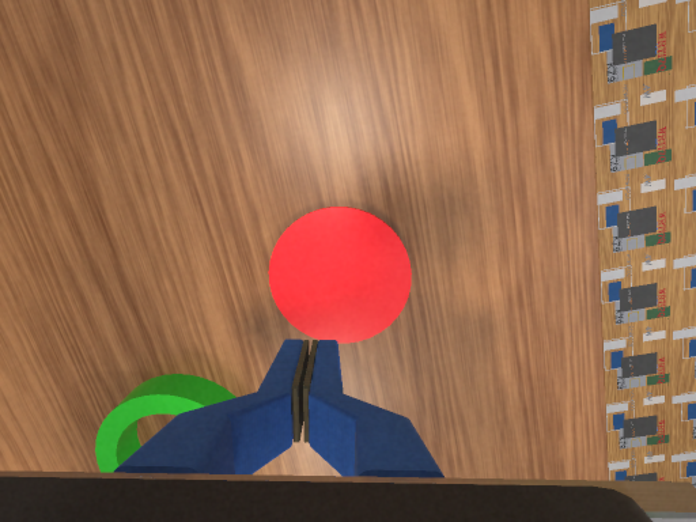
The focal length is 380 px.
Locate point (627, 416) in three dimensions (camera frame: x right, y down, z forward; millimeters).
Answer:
(797, 444, 1081)

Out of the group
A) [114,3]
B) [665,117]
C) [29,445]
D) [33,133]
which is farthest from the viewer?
[665,117]

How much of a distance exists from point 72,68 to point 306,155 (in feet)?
0.461

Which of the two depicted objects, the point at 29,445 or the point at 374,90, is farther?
the point at 29,445

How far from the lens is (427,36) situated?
0.203m

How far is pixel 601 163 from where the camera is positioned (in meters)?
0.905

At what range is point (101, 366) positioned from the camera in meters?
0.266

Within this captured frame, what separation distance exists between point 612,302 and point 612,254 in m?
0.131

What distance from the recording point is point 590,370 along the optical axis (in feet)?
0.820

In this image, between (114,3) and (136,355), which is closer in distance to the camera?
(114,3)

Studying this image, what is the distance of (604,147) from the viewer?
2.935 ft

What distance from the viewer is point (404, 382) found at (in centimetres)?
25.9

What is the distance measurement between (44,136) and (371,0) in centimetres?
20.5

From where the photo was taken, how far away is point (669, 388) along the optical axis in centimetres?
105.2

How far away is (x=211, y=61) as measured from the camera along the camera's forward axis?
0.211 m

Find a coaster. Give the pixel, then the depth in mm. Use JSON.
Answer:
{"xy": [340, 275], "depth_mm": 236}

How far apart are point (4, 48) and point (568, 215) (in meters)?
0.338

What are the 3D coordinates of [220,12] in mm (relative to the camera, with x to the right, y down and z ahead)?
(-69, -134, 204)
